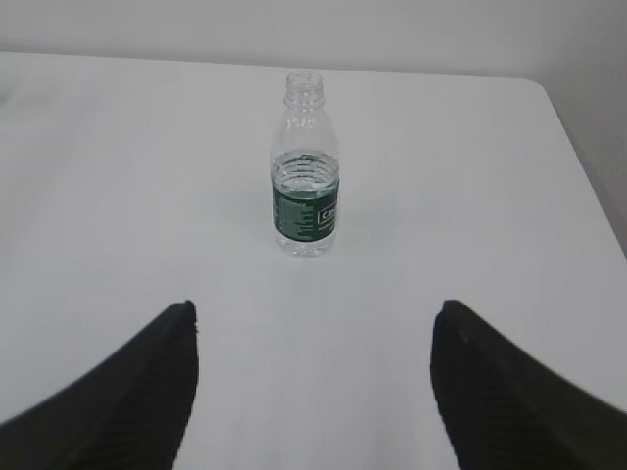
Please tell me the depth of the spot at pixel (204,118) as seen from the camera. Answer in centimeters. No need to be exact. 65 centimeters or so.
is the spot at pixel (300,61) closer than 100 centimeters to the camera yep
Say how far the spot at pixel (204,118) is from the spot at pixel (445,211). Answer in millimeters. It comes to 340 millimeters.
